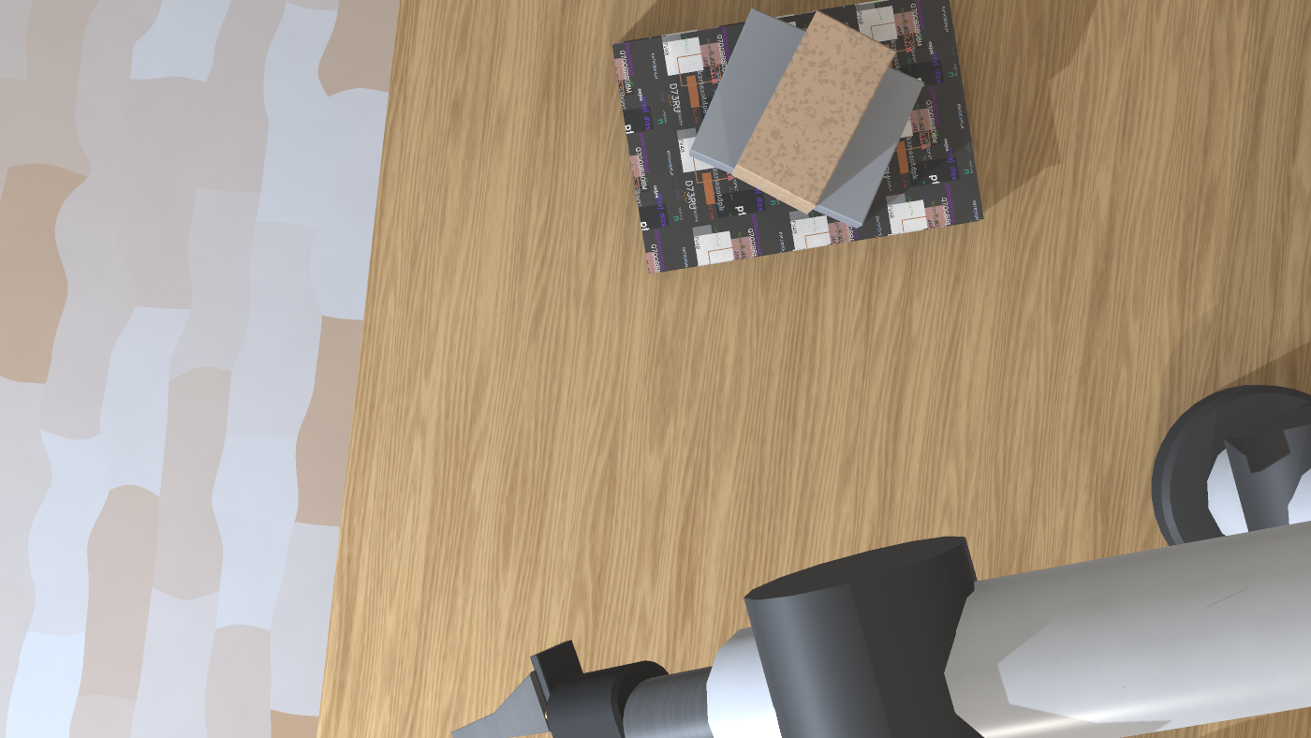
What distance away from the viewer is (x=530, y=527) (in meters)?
1.361

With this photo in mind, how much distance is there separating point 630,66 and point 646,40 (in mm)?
17

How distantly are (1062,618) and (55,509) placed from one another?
135.7 cm

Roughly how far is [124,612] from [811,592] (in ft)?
4.227

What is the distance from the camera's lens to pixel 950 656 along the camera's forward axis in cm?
89.5

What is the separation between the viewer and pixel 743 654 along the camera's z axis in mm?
959

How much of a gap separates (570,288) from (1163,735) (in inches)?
16.93

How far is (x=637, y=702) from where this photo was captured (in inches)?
40.26

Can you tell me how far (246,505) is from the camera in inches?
81.17

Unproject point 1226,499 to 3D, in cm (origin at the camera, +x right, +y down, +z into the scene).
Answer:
(31.2, 7.1, 128.3)

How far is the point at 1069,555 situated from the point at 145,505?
981 mm

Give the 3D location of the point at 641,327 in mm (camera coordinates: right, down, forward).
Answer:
(-8, -24, 1359)

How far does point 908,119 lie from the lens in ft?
4.378

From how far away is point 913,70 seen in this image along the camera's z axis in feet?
4.377

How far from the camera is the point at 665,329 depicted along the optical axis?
53.52 inches

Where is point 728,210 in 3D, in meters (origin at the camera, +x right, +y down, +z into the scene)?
(0.041, -0.090, 1.335)

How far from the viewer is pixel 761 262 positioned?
1359 mm

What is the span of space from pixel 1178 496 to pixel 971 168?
219 mm
